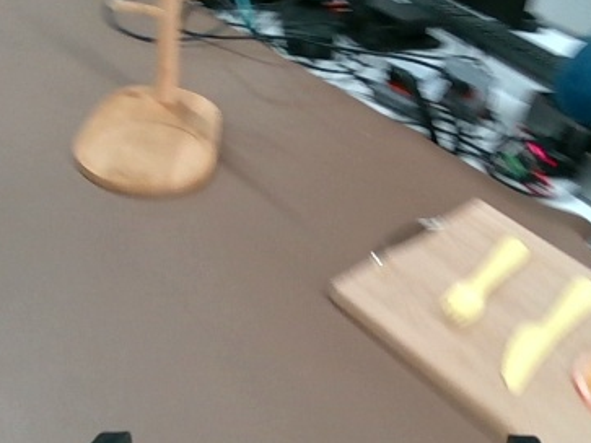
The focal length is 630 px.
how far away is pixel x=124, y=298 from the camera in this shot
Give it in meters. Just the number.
0.509
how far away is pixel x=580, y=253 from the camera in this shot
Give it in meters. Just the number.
0.645
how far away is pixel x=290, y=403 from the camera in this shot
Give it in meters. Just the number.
0.449
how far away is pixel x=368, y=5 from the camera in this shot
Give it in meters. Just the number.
1.083
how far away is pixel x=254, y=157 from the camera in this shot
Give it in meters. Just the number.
0.707
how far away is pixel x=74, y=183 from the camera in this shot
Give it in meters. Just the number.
0.619
